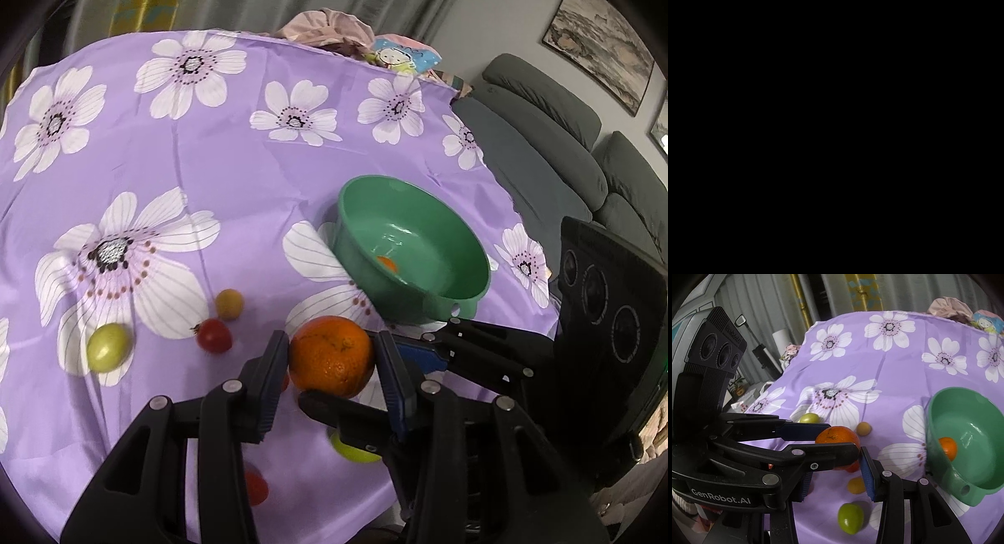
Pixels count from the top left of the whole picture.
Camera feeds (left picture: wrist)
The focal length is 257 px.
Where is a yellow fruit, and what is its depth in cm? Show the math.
Pixel: (229, 303)
Edge pixels: (227, 289), (232, 321)
Size in the image = √((232 − 227)² + (321 − 289)²) = 32 px
Real size ≈ 2.8 cm
Depth = focal length × real size ÷ size in the image = 257 × 2.8 ÷ 32 = 22.5 cm
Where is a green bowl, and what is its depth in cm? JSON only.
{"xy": [438, 234], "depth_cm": 36.4}
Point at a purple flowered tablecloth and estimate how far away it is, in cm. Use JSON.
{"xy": [209, 147], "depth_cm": 37.2}
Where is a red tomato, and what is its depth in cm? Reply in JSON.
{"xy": [215, 334], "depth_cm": 18.5}
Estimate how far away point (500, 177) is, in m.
0.639
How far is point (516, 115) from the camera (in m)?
0.666
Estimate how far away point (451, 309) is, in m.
0.214
